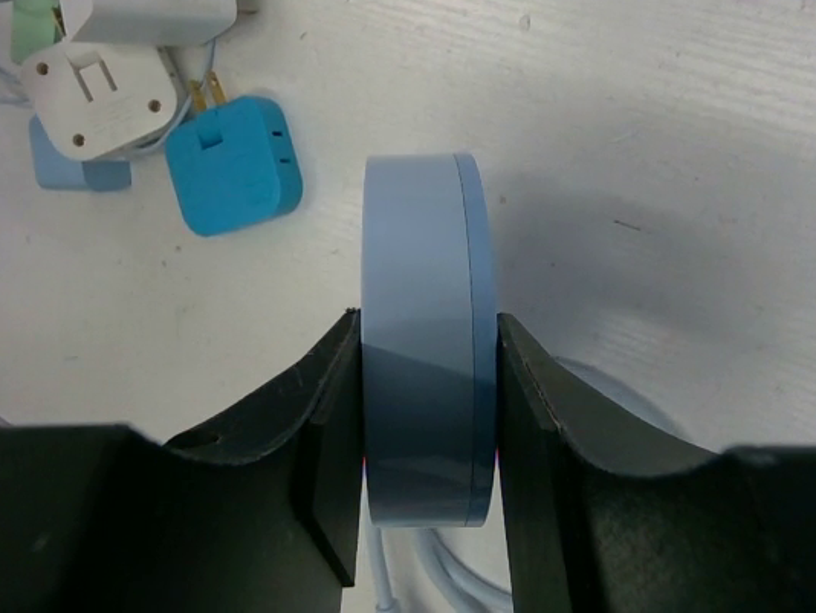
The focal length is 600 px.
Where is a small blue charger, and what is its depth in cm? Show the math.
Location: (234, 170)
Edges: (215, 109), (252, 224)
Apparent size = √((252 - 215)² + (224 - 109)²) = 121 px
Physical size ≈ 5.4 cm
Distance = focal length · physical size / apparent size = 600 · 5.4 / 121 = 26.8 cm
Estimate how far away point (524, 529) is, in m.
0.100
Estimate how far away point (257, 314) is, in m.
0.301
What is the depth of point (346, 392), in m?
0.104
